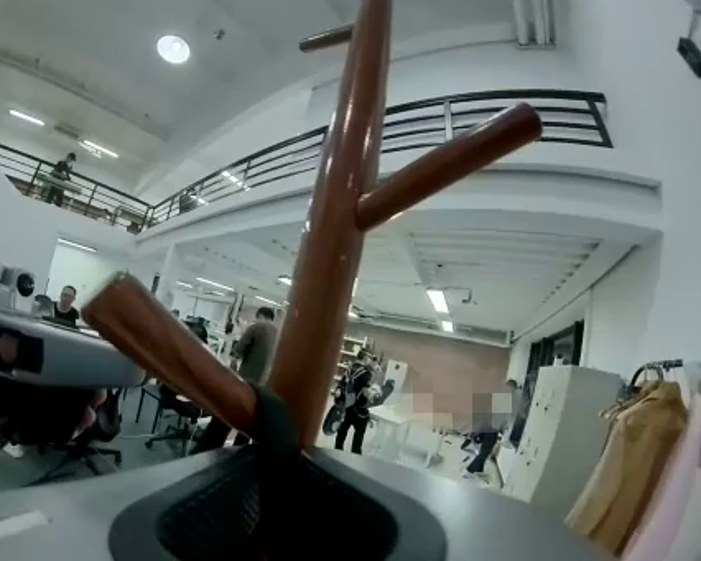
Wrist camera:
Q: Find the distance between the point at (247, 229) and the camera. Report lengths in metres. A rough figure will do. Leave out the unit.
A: 2.62
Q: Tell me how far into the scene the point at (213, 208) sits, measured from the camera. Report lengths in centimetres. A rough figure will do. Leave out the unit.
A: 298
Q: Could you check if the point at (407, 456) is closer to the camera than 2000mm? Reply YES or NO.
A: NO
